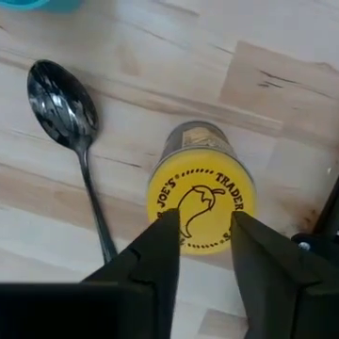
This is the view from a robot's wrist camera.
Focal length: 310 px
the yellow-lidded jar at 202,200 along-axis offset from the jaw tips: 0.02 m.
